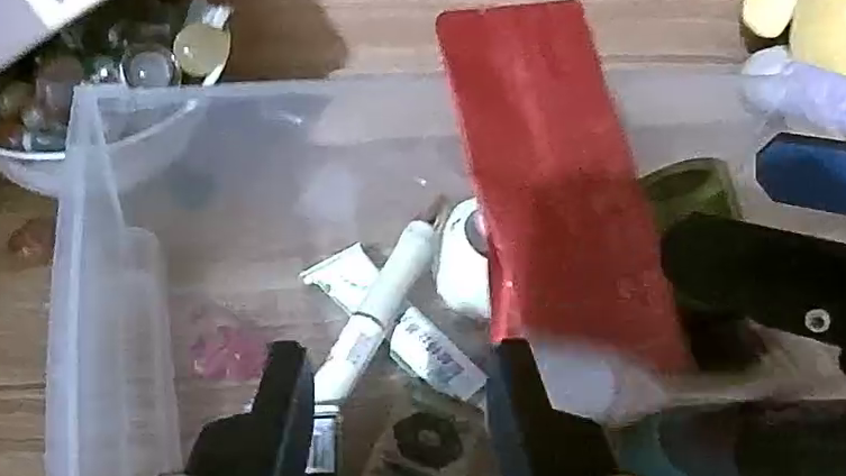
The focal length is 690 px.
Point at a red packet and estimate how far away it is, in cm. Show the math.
Position in the image: (569, 219)
Endpoints: (529, 5), (590, 343)
Size in the image = √((590 − 529)² + (343 − 5)²) = 343 px
Physical size ≈ 10.3 cm
Depth = focal length × physical size ÷ size in the image = 690 × 10.3 ÷ 343 = 20.7 cm
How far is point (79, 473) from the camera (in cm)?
10.6
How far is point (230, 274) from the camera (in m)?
0.23
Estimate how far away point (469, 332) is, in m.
0.22
